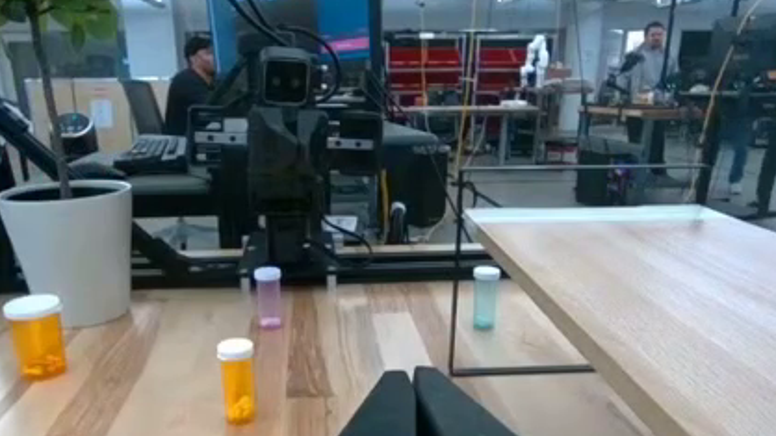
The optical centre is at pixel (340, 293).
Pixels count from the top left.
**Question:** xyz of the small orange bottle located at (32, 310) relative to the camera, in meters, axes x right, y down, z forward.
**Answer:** -0.267, 0.013, 0.508

